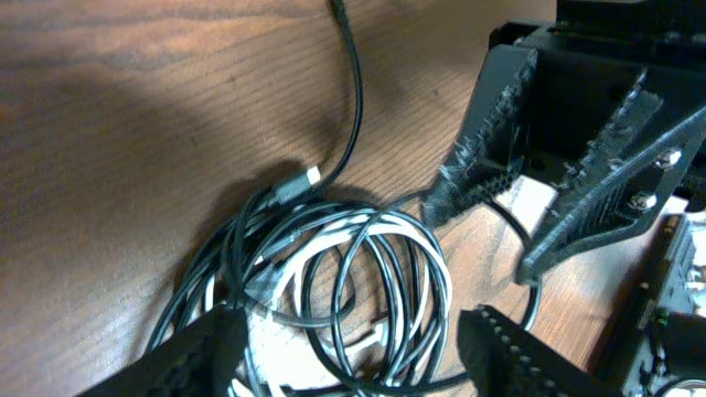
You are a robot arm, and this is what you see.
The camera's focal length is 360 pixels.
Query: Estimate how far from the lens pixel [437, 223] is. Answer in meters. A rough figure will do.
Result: 0.14 m
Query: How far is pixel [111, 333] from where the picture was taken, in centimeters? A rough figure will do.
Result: 15 cm
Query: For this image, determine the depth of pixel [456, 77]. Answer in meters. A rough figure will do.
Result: 0.28 m
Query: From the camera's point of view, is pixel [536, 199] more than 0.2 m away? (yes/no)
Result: Yes
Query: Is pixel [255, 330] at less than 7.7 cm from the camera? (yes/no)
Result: No
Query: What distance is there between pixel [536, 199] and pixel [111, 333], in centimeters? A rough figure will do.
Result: 32 cm
